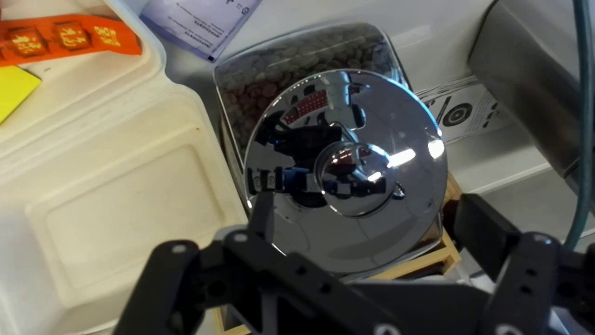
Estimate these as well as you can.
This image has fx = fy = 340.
How far into the scene is the spot at [486, 254], counting from the camera? [cm] Use a full sentence.
Answer:
By my estimate, the spot at [486, 254] is 13.4 cm from the camera.
How far into the scene is the chrome lid @ [344, 228], counting from the camera? [cm] Use a full sentence.
Answer:
By my estimate, the chrome lid @ [344, 228] is 20.2 cm from the camera.
How far into the scene is the spot at [346, 276], counting from the camera? [cm] Use a full sentence.
Answer:
By my estimate, the spot at [346, 276] is 20.7 cm from the camera.
How far into the scene is the spot at [371, 35], counting from the camera? [cm] Use a full sentence.
Answer:
By my estimate, the spot at [371, 35] is 24.1 cm from the camera.
